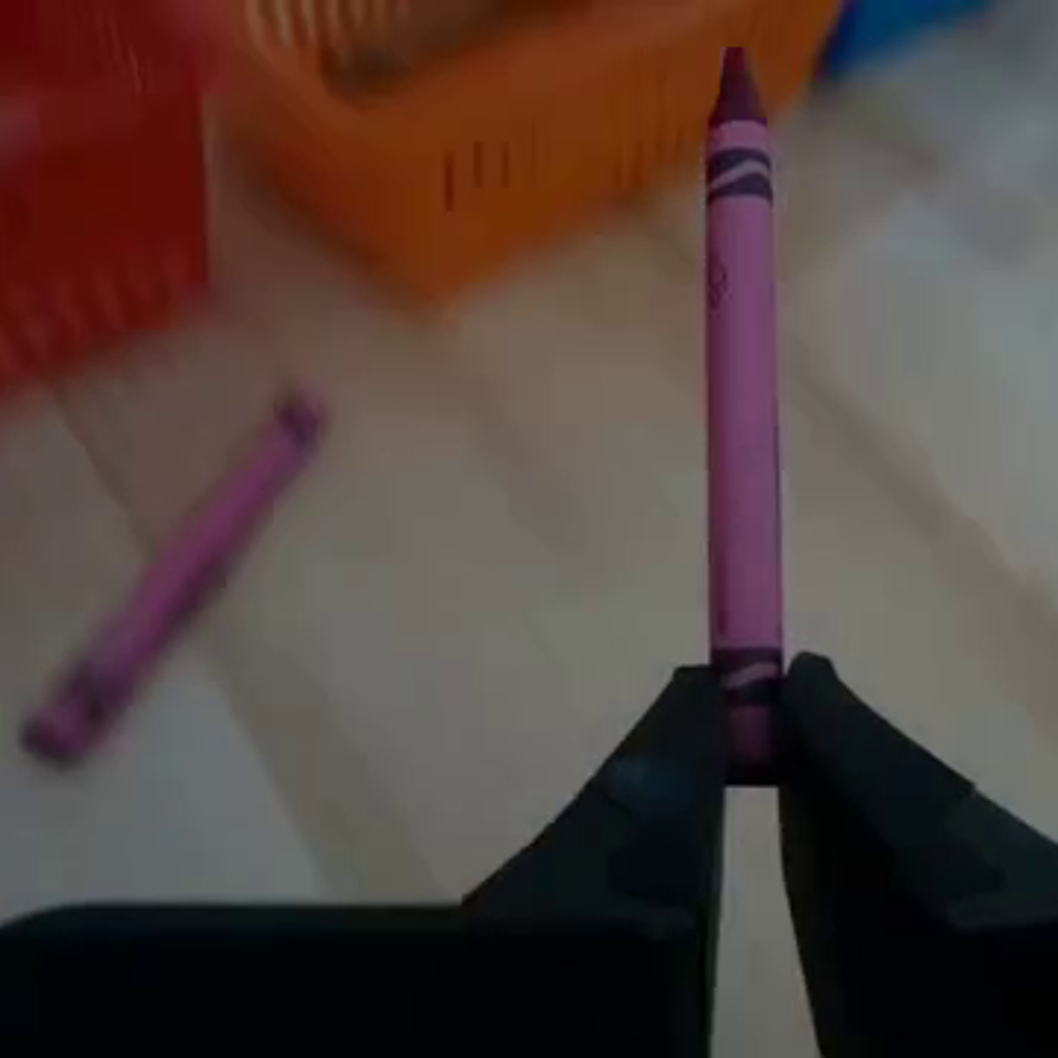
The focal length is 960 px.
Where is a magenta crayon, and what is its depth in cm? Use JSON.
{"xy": [66, 730], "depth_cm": 15.2}
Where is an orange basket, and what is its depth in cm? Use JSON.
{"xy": [451, 163], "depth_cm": 18.6}
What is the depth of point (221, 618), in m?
0.168
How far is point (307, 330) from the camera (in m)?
0.203
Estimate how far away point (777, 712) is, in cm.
9.7
